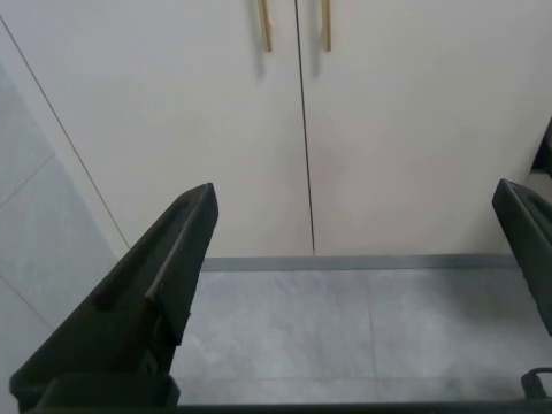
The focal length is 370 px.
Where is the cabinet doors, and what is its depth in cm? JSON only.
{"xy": [308, 104], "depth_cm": 60.5}
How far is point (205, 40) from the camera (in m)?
0.529
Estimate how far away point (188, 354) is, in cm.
82.7
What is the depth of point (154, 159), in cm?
66.8
